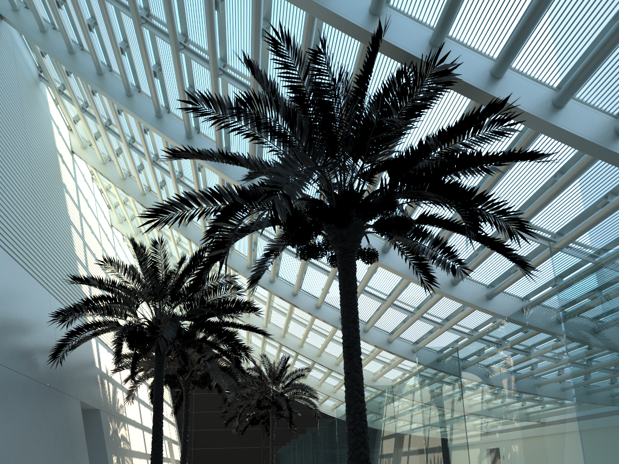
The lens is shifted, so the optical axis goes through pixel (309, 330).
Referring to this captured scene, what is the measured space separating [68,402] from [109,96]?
25.5 feet

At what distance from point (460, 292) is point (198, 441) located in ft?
86.3

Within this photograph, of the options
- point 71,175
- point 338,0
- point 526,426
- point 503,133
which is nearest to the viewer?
point 526,426

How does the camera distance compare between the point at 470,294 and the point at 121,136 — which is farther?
the point at 121,136

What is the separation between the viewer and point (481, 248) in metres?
11.9

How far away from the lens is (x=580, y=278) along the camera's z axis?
344 centimetres

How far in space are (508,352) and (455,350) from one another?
121 cm

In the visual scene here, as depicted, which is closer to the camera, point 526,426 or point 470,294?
point 526,426

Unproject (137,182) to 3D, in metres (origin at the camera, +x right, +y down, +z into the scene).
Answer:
(-6.06, -5.21, 18.57)

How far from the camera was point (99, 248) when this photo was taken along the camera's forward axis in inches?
819

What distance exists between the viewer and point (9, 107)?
42.0 feet

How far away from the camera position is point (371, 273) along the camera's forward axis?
573 inches

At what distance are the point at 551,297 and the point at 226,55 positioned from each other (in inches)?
346

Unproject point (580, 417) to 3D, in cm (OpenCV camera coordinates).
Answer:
(164, 53, 319)

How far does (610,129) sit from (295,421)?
31.0 metres

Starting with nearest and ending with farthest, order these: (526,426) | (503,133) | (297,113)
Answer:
(526,426), (297,113), (503,133)

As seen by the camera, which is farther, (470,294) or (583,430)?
(470,294)

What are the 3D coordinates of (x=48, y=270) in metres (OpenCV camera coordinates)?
(-6.51, -1.47, 13.15)

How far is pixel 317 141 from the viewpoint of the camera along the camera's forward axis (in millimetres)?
6417

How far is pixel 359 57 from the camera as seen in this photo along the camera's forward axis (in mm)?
8194

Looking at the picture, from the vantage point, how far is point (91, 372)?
15234mm

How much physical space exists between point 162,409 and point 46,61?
11899 mm

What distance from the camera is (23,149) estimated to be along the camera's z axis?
13.2 meters
